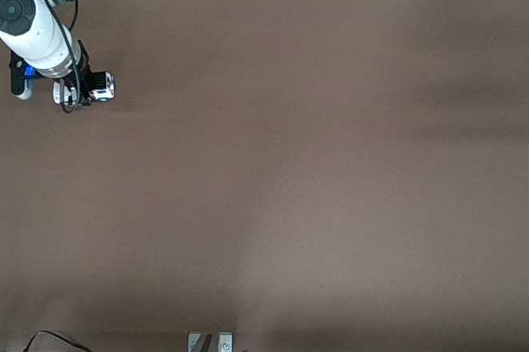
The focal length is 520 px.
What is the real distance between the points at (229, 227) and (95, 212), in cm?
26.9
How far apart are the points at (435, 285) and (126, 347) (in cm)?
59.7
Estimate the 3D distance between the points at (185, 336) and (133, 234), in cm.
21.5
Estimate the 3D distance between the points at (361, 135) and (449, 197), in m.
0.210
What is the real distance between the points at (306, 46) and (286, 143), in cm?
23.0
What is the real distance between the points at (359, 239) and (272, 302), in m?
0.210
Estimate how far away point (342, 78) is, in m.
1.133
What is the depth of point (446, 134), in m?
1.089
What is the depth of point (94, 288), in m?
0.993
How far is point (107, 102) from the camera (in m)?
1.105
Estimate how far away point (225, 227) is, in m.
1.027
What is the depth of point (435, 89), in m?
1.123
